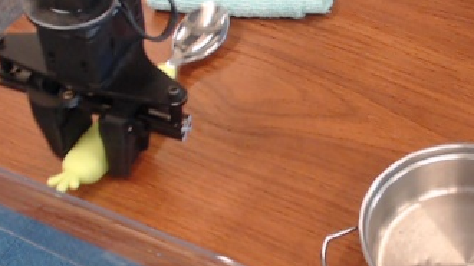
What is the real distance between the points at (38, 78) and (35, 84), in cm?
0.3
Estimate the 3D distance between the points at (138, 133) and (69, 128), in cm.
4.7
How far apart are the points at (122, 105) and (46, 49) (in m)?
0.044
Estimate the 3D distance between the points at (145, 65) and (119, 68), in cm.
1.2
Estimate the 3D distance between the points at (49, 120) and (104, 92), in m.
0.043
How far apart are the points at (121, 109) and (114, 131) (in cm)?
1.1
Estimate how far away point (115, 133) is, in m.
0.422
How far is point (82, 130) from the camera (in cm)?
46.7
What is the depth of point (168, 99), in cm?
40.8
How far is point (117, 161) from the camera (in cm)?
44.1
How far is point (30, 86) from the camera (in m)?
0.426
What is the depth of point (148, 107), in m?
0.428
